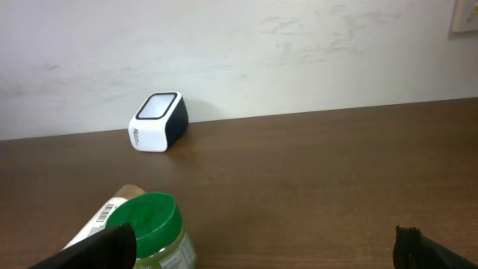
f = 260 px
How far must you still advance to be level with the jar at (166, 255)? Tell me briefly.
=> Around 10.6 centimeters forward.
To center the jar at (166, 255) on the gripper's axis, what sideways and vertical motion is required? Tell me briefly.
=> Shift 8.4 centimeters to the left and 12.2 centimeters down.
